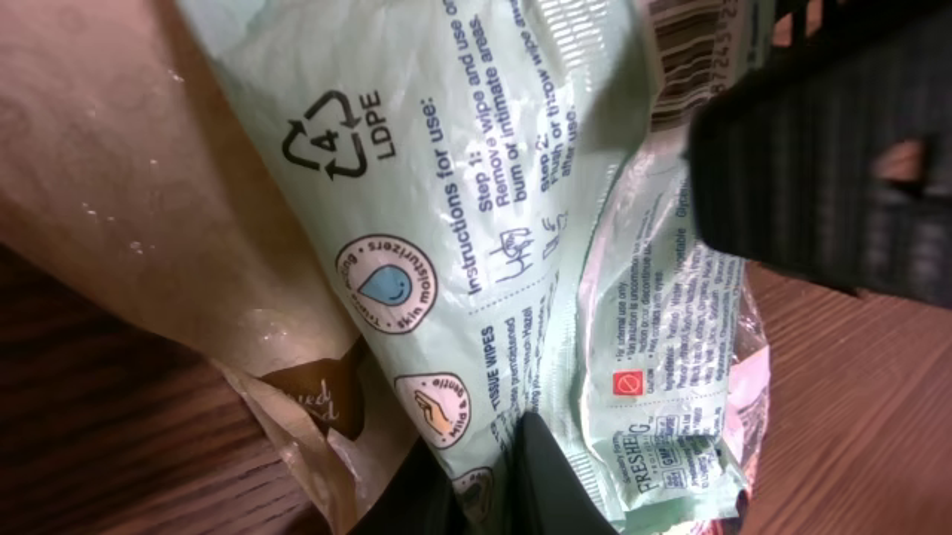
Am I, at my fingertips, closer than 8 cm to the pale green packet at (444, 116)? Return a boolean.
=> True
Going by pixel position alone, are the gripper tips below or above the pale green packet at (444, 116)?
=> Below
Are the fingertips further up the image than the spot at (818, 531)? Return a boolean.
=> True
